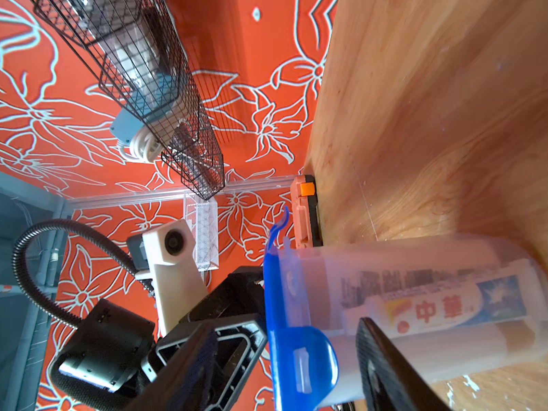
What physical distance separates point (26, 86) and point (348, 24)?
2.062 ft

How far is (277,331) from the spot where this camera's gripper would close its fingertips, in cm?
1.8

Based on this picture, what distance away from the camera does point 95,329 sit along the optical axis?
228mm

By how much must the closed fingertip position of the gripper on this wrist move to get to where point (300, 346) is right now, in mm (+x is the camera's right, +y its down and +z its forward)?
(6, 13, 14)

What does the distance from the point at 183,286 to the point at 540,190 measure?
0.251m

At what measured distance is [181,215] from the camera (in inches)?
37.40

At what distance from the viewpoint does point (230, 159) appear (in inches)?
31.93

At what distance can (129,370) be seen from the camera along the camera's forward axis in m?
0.230

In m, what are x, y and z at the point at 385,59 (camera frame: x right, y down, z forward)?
(0.121, -0.148, 0.240)

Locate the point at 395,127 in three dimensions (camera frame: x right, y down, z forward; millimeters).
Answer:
(129, -77, 235)

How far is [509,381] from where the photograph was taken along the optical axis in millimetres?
139

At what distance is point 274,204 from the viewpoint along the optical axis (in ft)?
3.153

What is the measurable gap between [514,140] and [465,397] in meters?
0.187

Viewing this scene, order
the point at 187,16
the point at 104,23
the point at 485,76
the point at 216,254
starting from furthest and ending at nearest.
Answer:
the point at 216,254 > the point at 187,16 > the point at 104,23 > the point at 485,76

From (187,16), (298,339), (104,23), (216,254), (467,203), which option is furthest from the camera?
(216,254)

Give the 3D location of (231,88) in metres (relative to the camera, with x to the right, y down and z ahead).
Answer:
(-0.098, -0.256, 0.541)

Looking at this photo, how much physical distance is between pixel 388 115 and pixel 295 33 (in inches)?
11.68

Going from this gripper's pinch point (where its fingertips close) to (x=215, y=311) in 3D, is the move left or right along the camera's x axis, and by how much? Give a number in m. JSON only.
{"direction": "left", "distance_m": 0.056}

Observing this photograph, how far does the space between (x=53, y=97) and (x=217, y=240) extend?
1.818ft

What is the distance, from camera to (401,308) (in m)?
0.116

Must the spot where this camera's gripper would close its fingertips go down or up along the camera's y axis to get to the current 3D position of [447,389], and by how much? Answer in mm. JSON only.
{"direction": "down", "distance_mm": 104}

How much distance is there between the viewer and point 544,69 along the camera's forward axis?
0.103 metres

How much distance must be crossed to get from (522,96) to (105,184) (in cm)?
106.1

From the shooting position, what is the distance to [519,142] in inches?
4.62

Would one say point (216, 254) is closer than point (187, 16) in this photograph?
No

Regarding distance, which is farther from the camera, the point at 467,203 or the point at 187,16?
the point at 187,16

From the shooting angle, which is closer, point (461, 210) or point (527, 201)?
point (527, 201)
